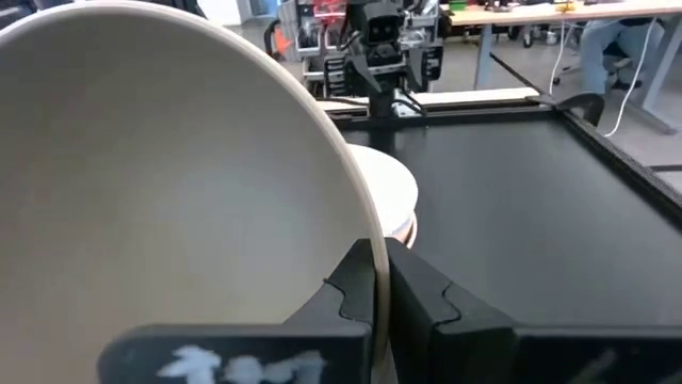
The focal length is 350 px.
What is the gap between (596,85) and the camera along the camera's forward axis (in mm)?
2631

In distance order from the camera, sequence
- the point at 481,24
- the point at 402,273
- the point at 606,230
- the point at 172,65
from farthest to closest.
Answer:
the point at 481,24, the point at 606,230, the point at 172,65, the point at 402,273

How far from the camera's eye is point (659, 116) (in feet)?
7.863

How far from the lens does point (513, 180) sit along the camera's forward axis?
535 millimetres

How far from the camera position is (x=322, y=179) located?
0.114 meters

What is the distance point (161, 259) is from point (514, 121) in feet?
2.377

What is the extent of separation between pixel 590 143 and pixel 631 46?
8.645 feet

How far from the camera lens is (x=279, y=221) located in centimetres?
13.1

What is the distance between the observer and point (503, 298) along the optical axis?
1.200 ft

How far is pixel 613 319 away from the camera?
0.336m

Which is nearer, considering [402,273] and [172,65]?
[402,273]

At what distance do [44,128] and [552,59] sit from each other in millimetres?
4000

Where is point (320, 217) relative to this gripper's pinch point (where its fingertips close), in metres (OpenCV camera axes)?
(-0.019, -0.010, 0.012)

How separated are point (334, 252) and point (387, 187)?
164mm

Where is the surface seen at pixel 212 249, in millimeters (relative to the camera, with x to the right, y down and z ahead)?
(-54, 23, 142)

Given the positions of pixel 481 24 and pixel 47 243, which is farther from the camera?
pixel 481 24

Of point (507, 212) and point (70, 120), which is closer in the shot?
point (70, 120)

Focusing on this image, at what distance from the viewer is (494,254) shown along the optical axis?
16.37 inches

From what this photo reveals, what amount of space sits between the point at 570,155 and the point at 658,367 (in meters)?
0.655

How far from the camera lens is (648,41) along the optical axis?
2394 mm

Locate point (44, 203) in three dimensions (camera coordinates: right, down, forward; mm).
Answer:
(-115, 4, 131)

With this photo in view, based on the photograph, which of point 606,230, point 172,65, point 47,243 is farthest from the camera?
point 606,230

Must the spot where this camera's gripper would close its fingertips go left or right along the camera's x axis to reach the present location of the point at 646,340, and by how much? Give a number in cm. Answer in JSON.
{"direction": "right", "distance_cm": 2.0}

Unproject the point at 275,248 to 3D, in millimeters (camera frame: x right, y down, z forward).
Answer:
(-26, 21, 134)

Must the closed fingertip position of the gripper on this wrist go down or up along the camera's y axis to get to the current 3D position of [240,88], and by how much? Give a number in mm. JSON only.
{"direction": "up", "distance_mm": 52}

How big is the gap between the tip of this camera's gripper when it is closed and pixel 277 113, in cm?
5.4

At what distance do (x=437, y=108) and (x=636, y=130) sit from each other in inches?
96.57
